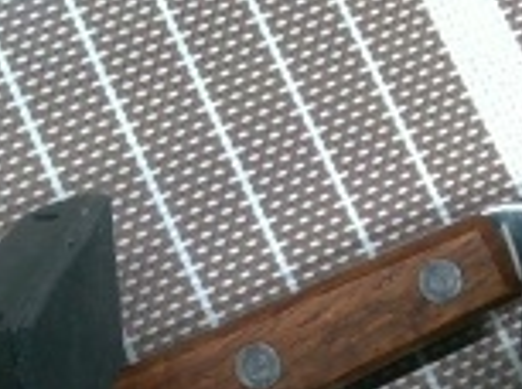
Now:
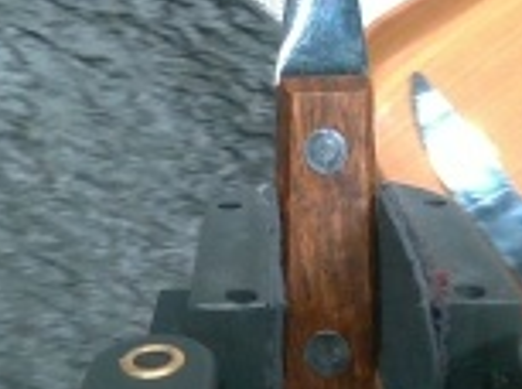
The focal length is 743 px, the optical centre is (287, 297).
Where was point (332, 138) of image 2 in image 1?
moved
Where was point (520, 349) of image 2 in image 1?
on the gripper
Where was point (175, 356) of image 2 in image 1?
on the gripper
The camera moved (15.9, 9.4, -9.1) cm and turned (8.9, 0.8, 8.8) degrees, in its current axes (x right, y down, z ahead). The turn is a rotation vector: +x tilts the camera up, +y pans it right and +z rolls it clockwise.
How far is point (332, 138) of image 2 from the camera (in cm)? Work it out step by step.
In image 1: it moved, so can't triangulate
Estimated depth ≈ 11.2 cm
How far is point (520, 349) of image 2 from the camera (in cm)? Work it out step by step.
In image 1: it moves with the camera, so can't triangulate
Estimated depth ≈ 8.1 cm
